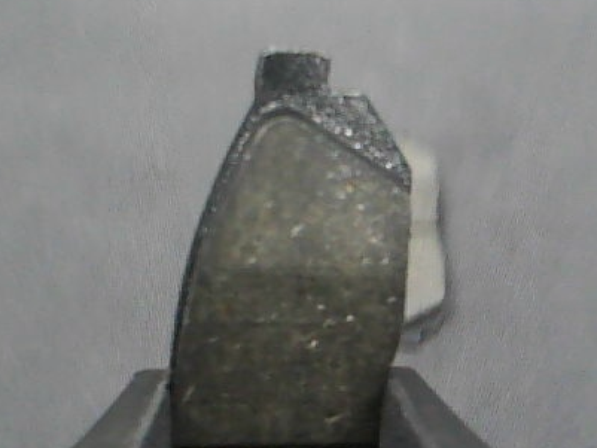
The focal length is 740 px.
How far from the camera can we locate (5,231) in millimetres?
371

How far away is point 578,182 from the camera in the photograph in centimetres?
37.3

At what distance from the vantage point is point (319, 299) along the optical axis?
11.3 cm

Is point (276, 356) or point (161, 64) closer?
point (276, 356)

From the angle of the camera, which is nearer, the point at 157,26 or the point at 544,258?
the point at 544,258

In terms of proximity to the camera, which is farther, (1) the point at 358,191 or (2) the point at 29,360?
(2) the point at 29,360

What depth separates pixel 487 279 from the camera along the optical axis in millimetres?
346

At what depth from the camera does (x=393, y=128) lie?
395mm

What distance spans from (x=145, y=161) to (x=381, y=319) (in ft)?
0.967

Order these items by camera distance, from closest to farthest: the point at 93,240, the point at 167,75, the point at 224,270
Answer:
1. the point at 224,270
2. the point at 93,240
3. the point at 167,75

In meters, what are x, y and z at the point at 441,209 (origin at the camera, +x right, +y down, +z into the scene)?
(0.070, -0.007, 0.366)

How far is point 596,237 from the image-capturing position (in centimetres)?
35.7

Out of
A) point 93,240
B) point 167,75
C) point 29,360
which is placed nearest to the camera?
point 29,360

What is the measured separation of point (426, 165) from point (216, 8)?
0.175 metres

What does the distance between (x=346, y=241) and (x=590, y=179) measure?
295 mm

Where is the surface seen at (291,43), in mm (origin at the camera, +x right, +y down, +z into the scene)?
(-5, -106, 435)

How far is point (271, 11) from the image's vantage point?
0.447 meters

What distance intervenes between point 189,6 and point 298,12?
67mm

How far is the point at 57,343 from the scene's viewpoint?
338mm

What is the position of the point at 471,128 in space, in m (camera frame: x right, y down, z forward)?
(0.091, -0.050, 0.393)

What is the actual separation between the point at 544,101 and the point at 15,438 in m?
0.312

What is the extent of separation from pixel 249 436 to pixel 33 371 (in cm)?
24.5

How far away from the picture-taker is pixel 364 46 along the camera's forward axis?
42.8cm
